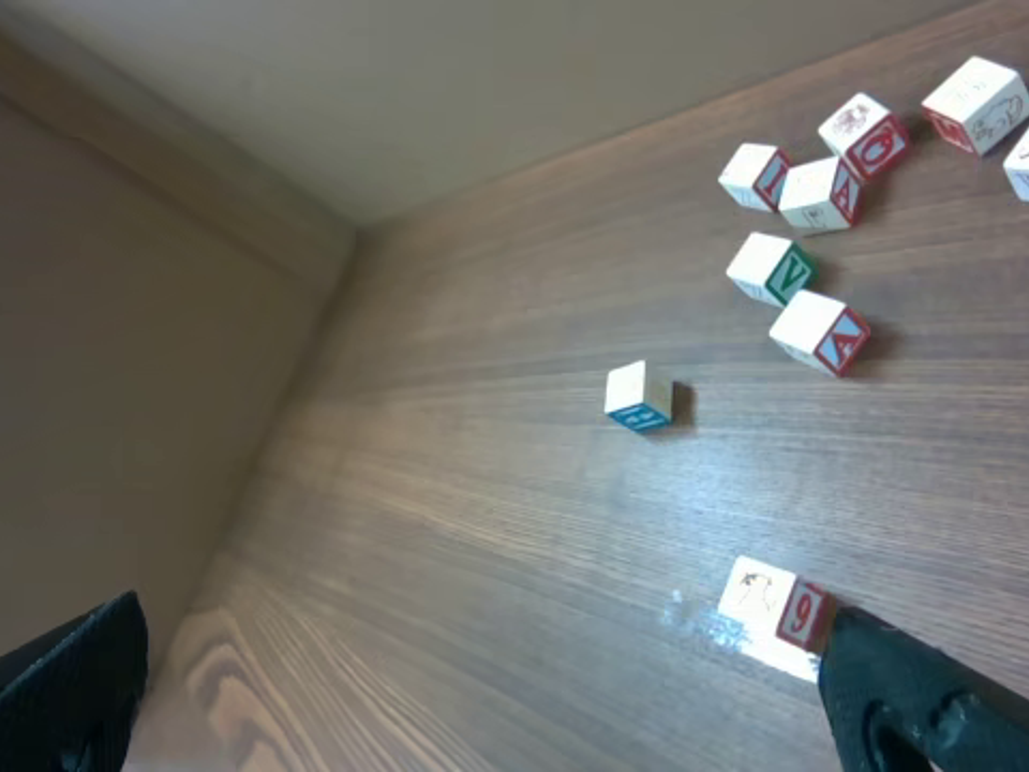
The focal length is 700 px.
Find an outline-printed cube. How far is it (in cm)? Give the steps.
Pixel: (772, 269)
Edge pixels: (754, 296), (791, 241)
Apparent size = sqrt((791 - 754)^2 + (296 - 241)^2) = 66 px
Physical size: about 3.6 cm
Distance = focal length * physical size / apparent size = 700 * 3.6 / 66 = 38.2 cm
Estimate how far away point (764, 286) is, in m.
0.390
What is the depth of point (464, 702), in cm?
46.2
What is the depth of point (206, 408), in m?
0.948
